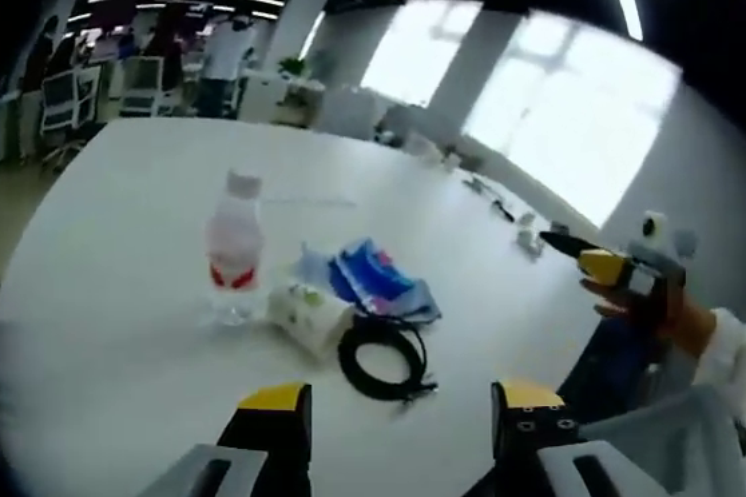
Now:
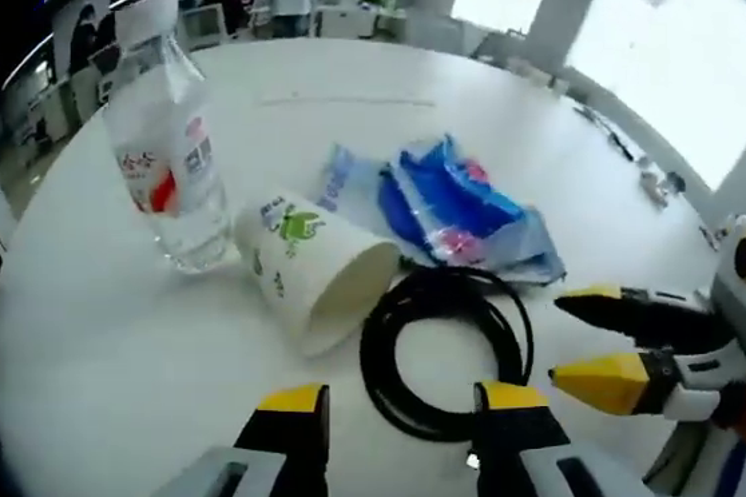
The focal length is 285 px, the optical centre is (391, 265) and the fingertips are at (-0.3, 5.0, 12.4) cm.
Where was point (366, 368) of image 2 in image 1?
[345, 367]
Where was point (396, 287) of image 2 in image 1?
[351, 328]
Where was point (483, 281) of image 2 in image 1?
[396, 322]
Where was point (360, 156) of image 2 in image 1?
[318, 253]
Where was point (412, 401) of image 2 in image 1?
[371, 381]
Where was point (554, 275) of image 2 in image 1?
[433, 316]
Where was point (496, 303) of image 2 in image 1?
[405, 334]
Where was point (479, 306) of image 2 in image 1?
[396, 336]
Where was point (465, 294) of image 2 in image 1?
[387, 330]
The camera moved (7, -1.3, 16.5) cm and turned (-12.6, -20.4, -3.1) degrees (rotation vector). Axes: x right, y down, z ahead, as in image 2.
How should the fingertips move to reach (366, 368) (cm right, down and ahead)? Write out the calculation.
Match in image 1: (345, 367)
Lens distortion: small
Corrected for the turn = (345, 367) rotated by (12.6, 20.4, 3.1) degrees = (444, 300)
Disparity in x = 444 - 366 = 78 px
Pixels from centre = 444 - 391 = 53 px
Depth = (focal length * move right - pixels from centre * move ahead) / disparity = (285 * 7 - 53 * 16.5) / 78 = (1995 - 874.5) / 78 = 1120.5 / 78 = 14.4 cm
Right of the camera: about -1.4 cm
Down from the camera: about 5.5 cm
From the fingertips = (right, down, depth) - fingertips = (-1.4, 5.5, 14.4) - (-0.3, 5.0, 12.4) = (-1.1, 0.5, 2.0) cm
Between the fingers? no
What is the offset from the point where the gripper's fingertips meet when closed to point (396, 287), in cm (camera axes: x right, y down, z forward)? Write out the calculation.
Match in image 1: (351, 328)
Lens distortion: small
Corrected for the turn = (351, 328) rotated by (12.6, 20.4, 3.1) degrees = (452, 265)
Disparity in x = 452 - 396 = 56 px
Pixels from centre = 452 - 391 = 61 px
Depth = (focal length * move right - pixels from centre * move ahead) / disparity = (285 * 7 - 61 * 16.5) / 56 = (1995 - 1006.5) / 56 = 988.5 / 56 = 17.7 cm
Right of the camera = (x - centre x) * depth / focal length = (396 - 391) * 17.7 / 285 = 0.3 cm
Down from the camera = (y - centre y) * depth / focal length = (287 - 265) * 17.7 / 285 = 1.4 cm
From the fingertips = (right, down, depth) - fingertips = (0.3, 1.4, 17.7) - (-0.3, 5.0, 12.4) = (0.6, -3.6, 5.3) cm
Between the fingers? no
